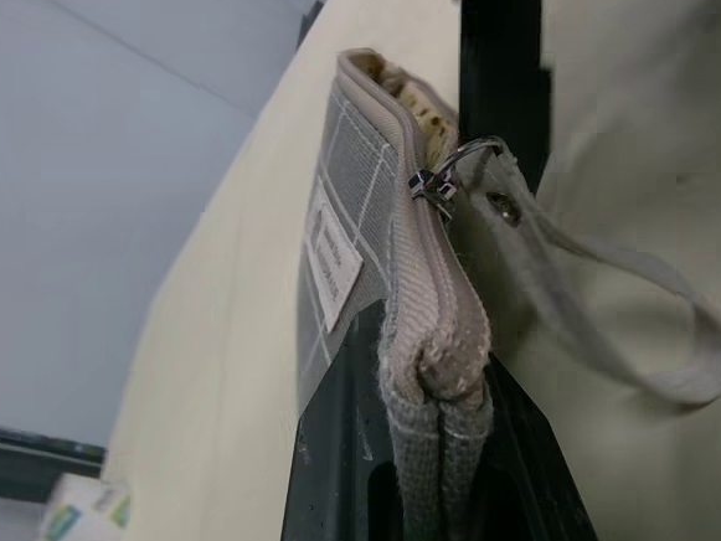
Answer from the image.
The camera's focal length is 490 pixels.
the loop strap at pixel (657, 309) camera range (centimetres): 10.4
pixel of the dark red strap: Not visible
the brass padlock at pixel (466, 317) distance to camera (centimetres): No brass padlock in view
